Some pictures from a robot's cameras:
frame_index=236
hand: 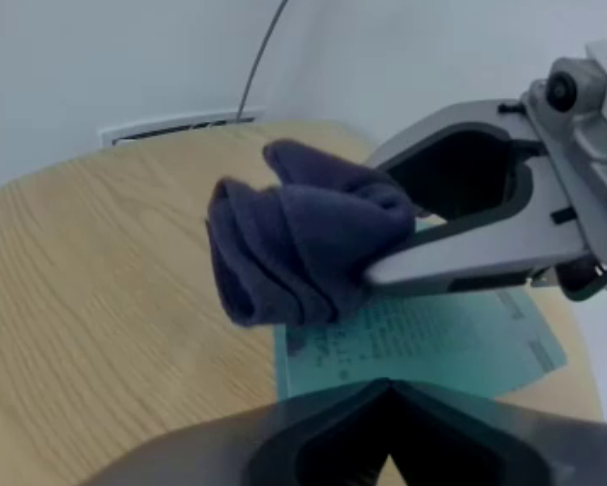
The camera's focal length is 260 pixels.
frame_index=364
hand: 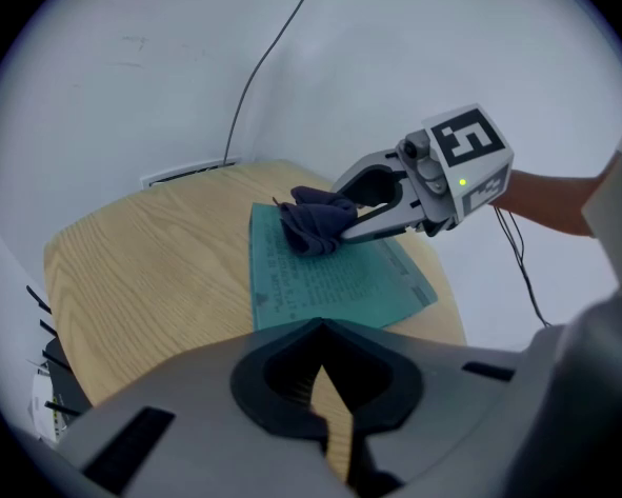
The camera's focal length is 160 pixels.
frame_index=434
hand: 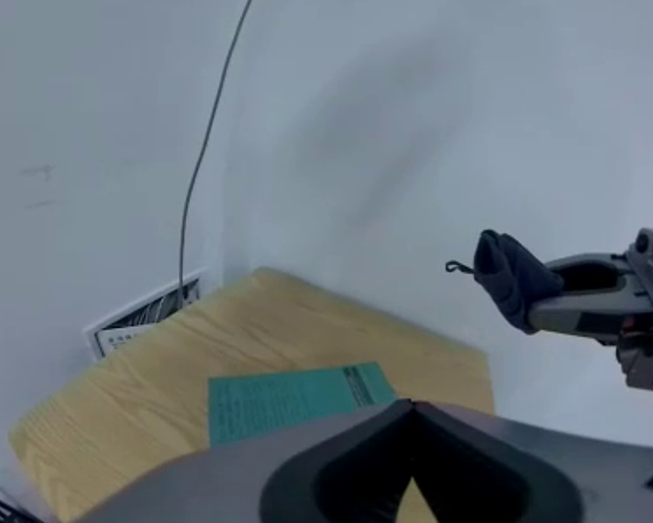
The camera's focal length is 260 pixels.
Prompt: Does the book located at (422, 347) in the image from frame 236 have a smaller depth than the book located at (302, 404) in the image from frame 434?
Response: Yes

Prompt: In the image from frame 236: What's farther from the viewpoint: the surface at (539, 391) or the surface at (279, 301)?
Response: The surface at (539, 391)

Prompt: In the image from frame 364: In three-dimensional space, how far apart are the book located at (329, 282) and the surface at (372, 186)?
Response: 5 inches

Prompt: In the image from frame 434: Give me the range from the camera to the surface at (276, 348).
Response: 18 inches

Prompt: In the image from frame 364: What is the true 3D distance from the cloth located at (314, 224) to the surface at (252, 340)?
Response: 4 inches

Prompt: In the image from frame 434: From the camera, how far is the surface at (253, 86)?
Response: 23 inches

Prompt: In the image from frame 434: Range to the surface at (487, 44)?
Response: 14 inches

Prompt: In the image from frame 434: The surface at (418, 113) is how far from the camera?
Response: 18 inches

